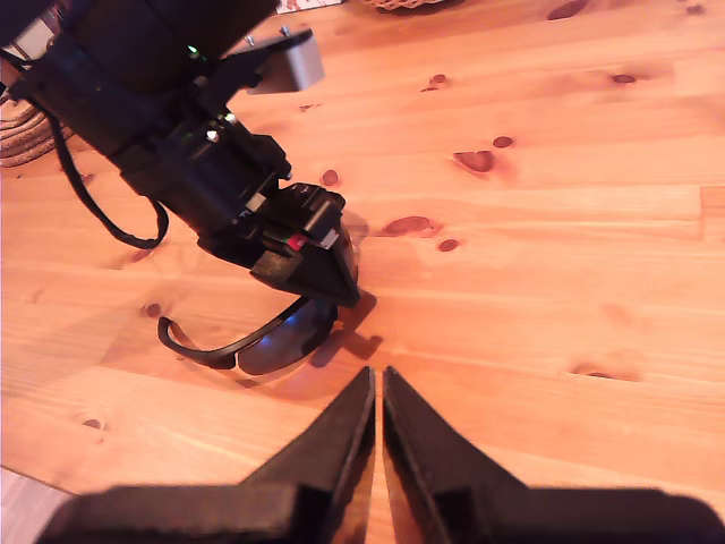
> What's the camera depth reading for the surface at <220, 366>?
About 33.2 cm.
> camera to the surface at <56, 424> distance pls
About 37.5 cm.
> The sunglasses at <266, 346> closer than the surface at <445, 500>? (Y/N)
N.
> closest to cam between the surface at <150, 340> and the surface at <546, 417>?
The surface at <546, 417>.
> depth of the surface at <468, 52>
About 50.3 cm.
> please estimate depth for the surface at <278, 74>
About 26.7 cm.
